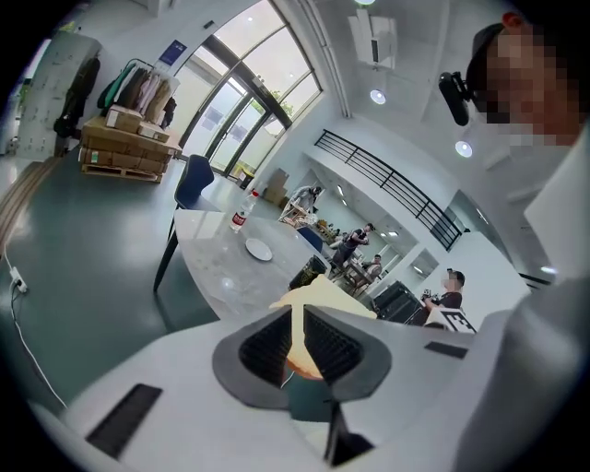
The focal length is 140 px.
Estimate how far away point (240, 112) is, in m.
2.776
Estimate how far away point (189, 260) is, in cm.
37.5
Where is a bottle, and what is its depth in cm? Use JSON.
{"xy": [238, 220], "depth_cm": 66.4}
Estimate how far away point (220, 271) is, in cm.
43.4
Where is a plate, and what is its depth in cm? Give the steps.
Position in the image: (256, 248)
Edge pixels: (248, 238), (269, 259)
Size in pixels = sqrt((269 - 248)^2 + (259 - 238)^2) = 30 px
Actual size: about 15.3 cm
Depth = focal length * actual size / size in pixels = 140 * 15.3 / 30 = 71.4 cm
